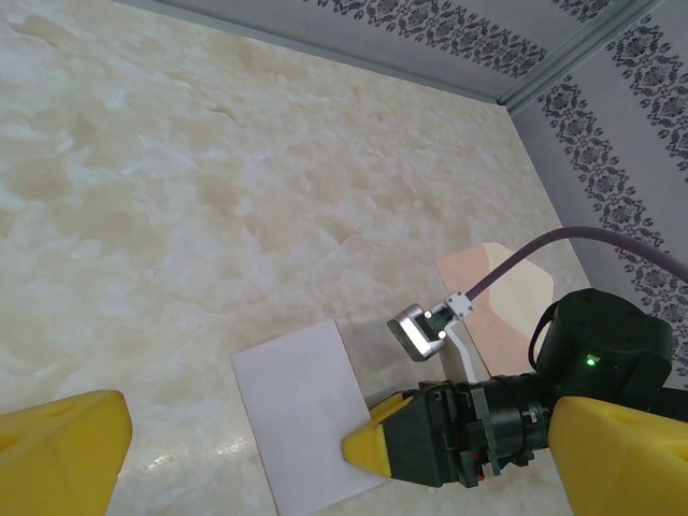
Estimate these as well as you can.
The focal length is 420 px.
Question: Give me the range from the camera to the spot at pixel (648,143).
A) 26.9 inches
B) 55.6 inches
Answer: A)

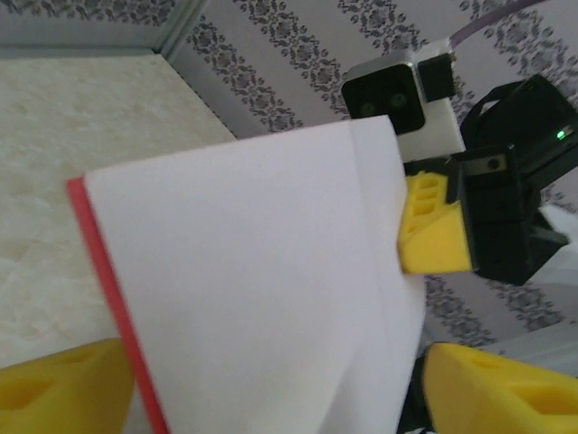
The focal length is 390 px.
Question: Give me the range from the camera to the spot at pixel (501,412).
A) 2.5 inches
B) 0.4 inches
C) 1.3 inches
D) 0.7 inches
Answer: A)

